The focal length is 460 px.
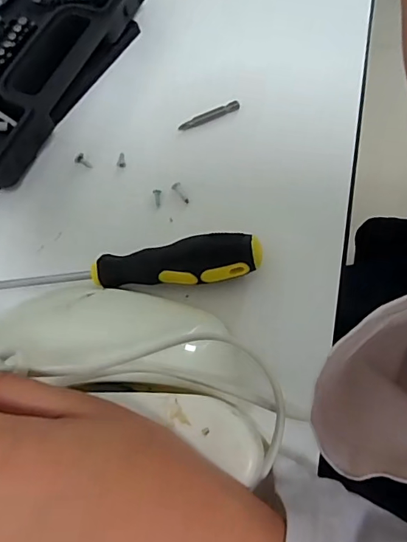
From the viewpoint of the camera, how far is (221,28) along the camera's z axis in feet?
1.271

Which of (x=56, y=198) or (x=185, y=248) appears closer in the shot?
(x=185, y=248)

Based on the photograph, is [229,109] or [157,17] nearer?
[229,109]

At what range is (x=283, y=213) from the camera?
0.318m

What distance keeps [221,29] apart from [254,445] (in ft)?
1.103

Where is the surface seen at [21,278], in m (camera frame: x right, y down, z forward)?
(-0.119, 0.006, 0.326)

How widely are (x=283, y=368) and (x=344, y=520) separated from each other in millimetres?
103

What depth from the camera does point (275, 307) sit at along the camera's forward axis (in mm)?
299

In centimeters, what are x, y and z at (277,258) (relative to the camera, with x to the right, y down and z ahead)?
(5.2, -0.8, 30.9)

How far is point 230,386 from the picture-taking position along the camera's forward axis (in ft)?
0.809

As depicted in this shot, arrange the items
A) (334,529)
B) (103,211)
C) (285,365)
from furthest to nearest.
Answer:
1. (103,211)
2. (285,365)
3. (334,529)

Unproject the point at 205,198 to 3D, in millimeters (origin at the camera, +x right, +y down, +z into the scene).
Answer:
(4, -51, 328)

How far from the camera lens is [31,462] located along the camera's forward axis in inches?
5.68

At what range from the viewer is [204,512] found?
0.158m

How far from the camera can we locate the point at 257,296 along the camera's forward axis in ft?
0.992

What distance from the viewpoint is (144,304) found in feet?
0.927

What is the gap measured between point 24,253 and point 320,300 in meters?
0.205

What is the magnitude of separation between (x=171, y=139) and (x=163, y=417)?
22.1cm

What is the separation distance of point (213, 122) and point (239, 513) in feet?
0.903

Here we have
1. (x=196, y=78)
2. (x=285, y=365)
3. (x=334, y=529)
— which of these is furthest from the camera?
(x=196, y=78)

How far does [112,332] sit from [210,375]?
0.059 m

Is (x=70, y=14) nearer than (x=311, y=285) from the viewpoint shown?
No

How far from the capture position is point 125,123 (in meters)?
0.369
